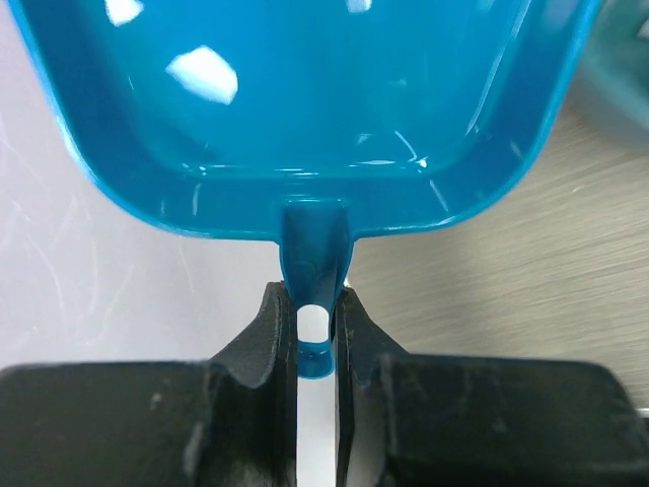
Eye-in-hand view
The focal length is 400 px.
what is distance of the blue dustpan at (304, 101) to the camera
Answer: 10.8 centimeters or so.
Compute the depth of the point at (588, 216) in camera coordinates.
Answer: Depth: 37.6 centimeters.
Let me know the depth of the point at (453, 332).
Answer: Looks like 45.4 centimeters.
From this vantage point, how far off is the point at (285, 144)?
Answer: The camera is 11.4 centimeters from the point at (285, 144).
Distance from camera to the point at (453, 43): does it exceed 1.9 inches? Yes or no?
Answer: Yes.
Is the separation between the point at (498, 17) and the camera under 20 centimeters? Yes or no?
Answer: Yes.
